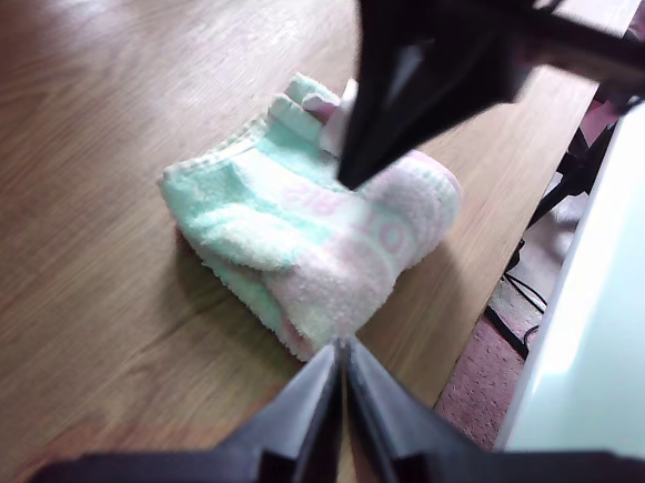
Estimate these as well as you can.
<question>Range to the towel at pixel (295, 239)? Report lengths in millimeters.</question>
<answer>229 mm</answer>
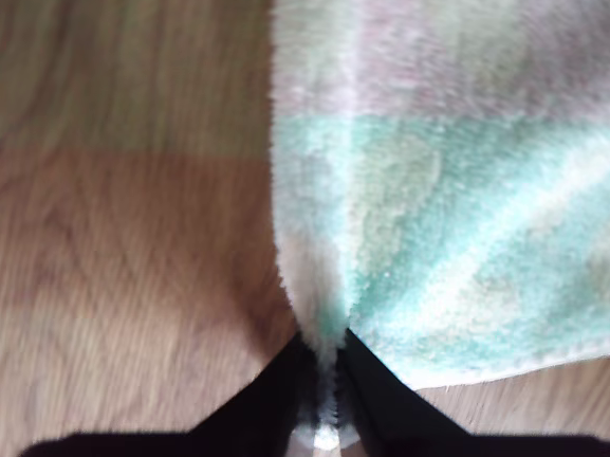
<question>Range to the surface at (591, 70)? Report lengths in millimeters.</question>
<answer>119 mm</answer>
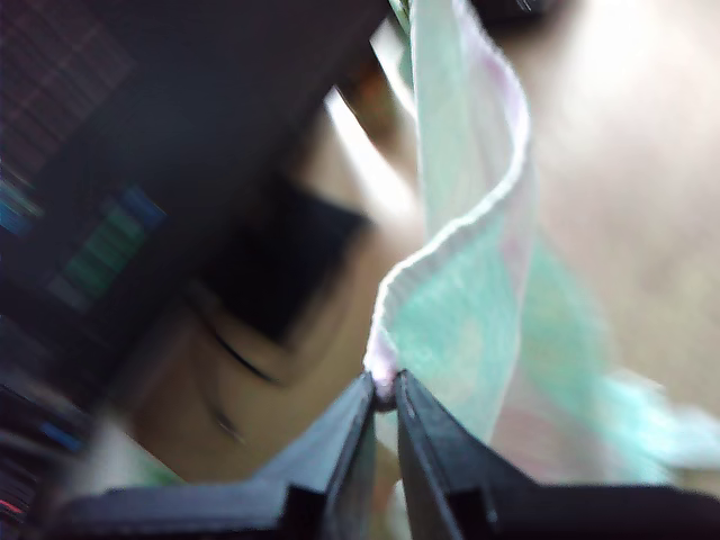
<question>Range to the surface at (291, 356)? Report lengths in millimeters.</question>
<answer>518 mm</answer>
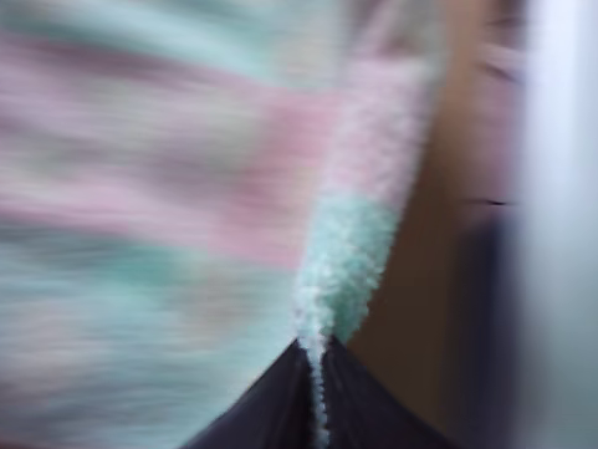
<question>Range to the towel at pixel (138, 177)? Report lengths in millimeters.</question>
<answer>226 mm</answer>
